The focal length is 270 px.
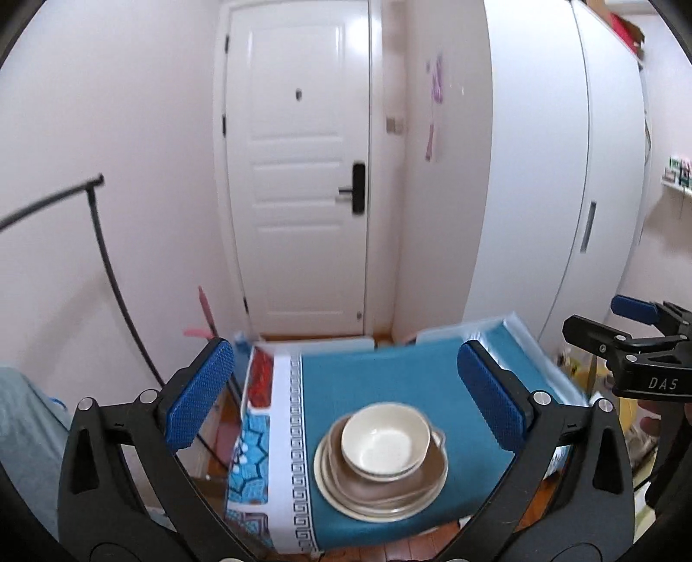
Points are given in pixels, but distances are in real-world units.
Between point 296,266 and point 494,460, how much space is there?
136.7 cm

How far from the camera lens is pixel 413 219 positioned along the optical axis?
127.3 cm

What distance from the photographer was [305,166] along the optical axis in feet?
4.237

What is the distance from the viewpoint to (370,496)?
28.1 centimetres

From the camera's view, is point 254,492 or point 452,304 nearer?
point 254,492

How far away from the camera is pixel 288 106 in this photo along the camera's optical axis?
1.149 metres

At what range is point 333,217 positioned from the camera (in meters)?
1.418

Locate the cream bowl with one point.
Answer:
(383, 445)

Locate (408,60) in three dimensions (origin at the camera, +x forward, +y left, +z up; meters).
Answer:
(1.040, -0.335, 1.146)

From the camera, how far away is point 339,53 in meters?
1.035

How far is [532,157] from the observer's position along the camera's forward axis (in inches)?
20.99

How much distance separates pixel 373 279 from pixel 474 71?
1.277 metres

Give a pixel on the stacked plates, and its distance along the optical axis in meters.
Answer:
[381,489], 0.289 meters

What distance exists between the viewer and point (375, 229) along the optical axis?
4.865ft

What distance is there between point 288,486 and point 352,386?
0.261 m

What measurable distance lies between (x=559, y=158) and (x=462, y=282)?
50.9 centimetres

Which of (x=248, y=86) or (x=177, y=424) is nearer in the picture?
(x=177, y=424)

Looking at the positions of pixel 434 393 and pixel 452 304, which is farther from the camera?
pixel 452 304

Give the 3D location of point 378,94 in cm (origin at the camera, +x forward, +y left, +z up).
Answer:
(114.5, -16.7, 94.9)
